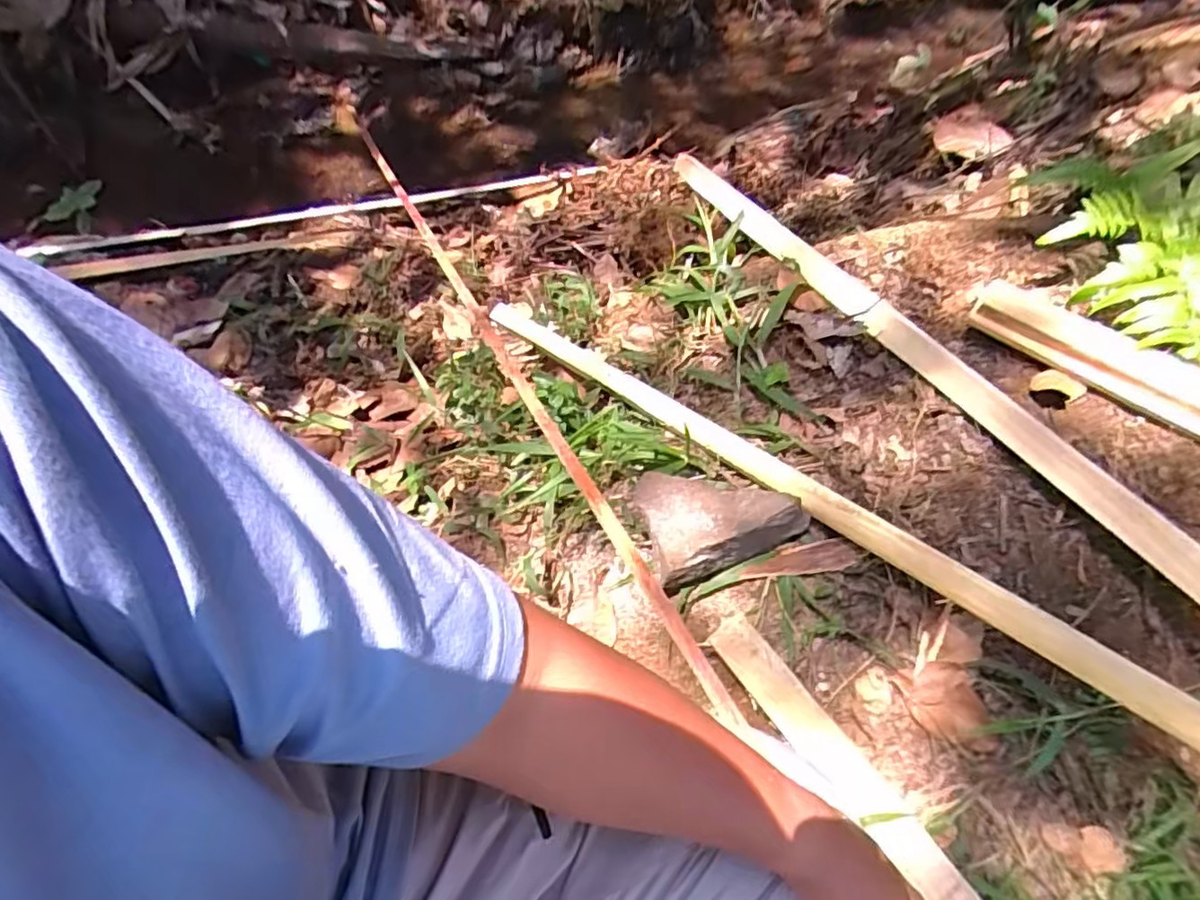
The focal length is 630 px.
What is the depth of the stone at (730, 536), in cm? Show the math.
Endpoints: (636, 512), (808, 513)
Physical size ≈ 19.0 cm
Size in the image = √((808 - 636)² + (513 - 512)²) = 172 px
Distance from the camera = focal length × physical size / size in the image = 630 × 19.0 / 172 = 69.6 cm
